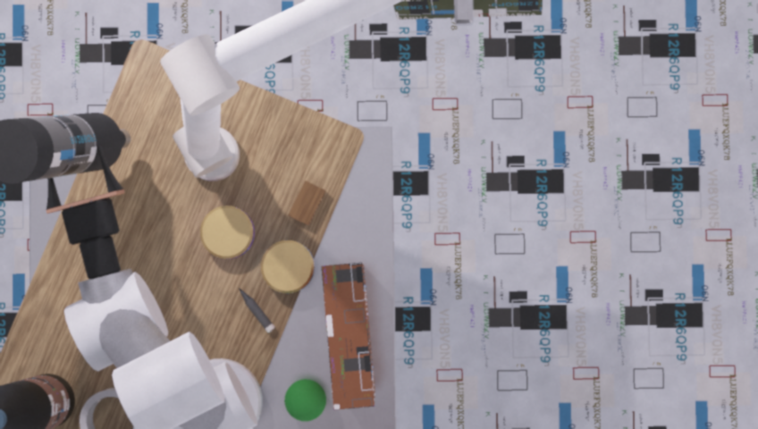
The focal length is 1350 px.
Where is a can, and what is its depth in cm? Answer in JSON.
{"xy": [227, 232], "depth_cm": 215.9}
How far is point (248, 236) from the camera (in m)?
2.159
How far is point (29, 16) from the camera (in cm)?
287.5
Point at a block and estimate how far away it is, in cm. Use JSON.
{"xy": [307, 203], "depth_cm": 217.7}
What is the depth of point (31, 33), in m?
2.873
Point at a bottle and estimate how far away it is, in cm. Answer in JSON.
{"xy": [57, 146], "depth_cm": 187.2}
